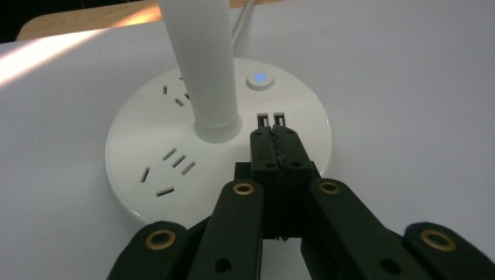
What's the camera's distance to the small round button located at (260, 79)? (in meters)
around 0.148 meters

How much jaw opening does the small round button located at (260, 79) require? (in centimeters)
around 1.6 centimeters

